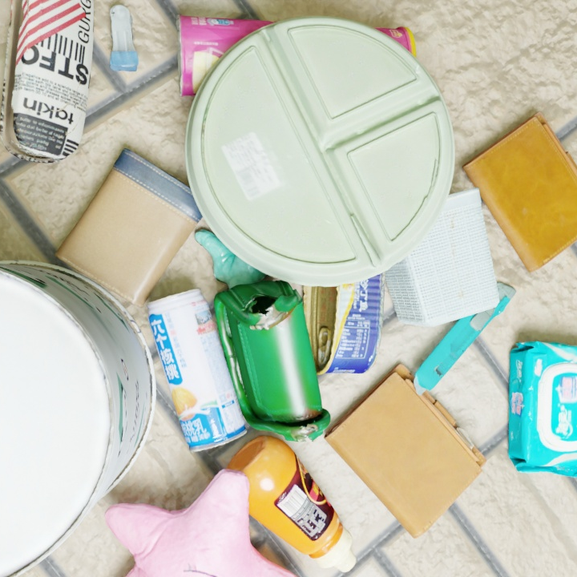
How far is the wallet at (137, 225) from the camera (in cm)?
64.6
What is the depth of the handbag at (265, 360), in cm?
62.4
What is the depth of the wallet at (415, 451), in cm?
70.0
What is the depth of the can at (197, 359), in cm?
64.2
